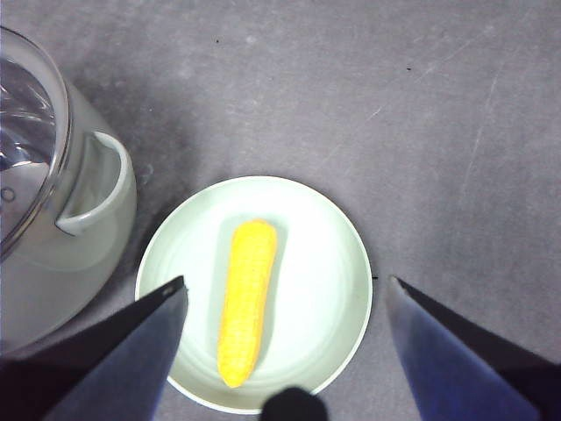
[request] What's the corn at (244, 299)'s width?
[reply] 3.5 cm.
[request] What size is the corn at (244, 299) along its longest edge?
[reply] 13.6 cm.
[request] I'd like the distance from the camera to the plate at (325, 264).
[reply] 36.3 cm.
